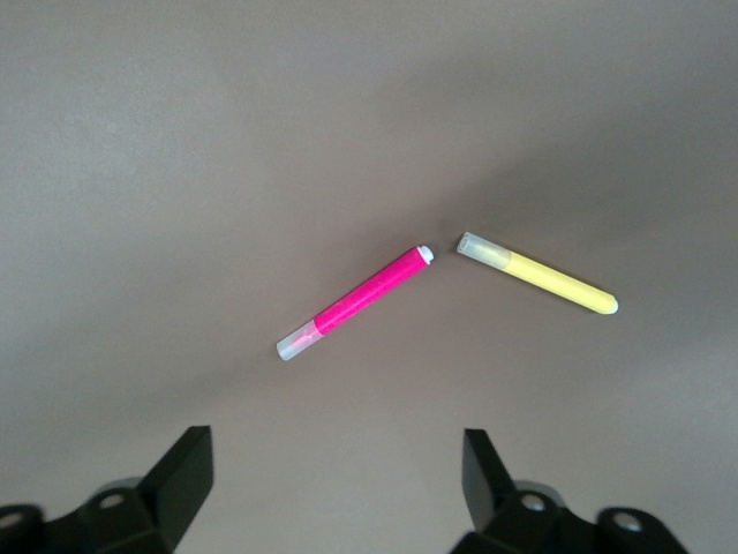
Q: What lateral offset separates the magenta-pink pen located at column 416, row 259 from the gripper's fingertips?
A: 4.3 cm to the right
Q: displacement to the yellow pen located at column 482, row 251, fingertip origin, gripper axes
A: 8.9 cm to the right; 6.2 cm up; 15.3 cm forward
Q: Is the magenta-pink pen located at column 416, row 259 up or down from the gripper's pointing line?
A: up
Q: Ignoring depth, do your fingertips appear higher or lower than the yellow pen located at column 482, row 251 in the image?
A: lower
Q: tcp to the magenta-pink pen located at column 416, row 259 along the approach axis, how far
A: 15.1 cm
